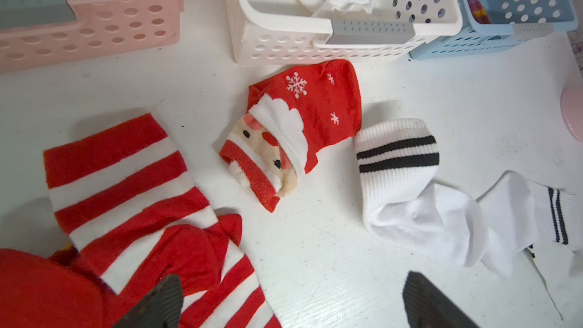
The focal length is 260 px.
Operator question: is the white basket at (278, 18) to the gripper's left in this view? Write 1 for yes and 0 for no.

1

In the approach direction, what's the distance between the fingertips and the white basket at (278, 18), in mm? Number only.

123

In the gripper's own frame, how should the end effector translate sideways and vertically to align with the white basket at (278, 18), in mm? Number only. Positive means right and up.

(-11, 80)

